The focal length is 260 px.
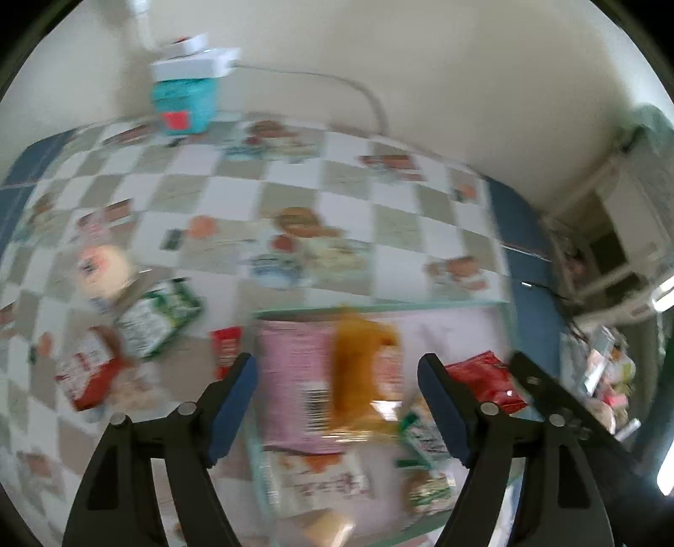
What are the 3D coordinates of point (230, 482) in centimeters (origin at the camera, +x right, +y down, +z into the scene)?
(-9.1, 16.6, 16.2)

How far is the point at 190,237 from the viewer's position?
23.1 centimetres

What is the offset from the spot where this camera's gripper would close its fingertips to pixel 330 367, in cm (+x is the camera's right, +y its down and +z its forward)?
(-0.4, 2.4, 5.9)

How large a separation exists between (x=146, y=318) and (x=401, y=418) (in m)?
0.24

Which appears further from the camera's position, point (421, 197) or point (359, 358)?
point (421, 197)

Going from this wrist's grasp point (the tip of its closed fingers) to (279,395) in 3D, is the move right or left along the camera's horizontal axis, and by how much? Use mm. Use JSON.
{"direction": "left", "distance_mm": 39}

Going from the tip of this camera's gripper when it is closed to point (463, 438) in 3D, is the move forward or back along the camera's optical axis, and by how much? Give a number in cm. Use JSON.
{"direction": "back", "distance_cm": 6.7}

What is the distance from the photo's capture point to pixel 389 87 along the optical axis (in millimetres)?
287

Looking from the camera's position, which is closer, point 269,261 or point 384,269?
point 269,261

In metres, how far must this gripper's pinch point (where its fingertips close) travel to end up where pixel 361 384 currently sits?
0.06

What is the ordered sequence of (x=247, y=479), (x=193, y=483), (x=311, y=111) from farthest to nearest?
(x=311, y=111), (x=247, y=479), (x=193, y=483)

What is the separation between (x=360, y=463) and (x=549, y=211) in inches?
25.96

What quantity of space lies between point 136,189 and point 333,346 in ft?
0.98

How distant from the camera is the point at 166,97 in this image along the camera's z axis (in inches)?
8.08

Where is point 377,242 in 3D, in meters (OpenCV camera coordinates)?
(0.046, -0.052, 0.283)

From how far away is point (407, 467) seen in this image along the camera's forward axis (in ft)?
0.63

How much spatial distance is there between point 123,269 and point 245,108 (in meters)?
0.30

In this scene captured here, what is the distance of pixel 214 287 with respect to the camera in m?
0.22

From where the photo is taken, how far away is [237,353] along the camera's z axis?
0.646 feet

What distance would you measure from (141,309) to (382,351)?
19.9 cm

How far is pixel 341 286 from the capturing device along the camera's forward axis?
25.3cm

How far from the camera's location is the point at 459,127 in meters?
0.34

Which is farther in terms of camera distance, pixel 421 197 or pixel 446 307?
pixel 421 197

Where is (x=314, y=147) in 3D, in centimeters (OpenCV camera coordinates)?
(-3.0, -19.6, 31.9)

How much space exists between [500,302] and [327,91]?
1.227ft

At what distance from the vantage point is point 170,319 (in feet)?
0.58

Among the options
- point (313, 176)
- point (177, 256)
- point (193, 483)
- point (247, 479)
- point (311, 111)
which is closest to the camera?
point (193, 483)
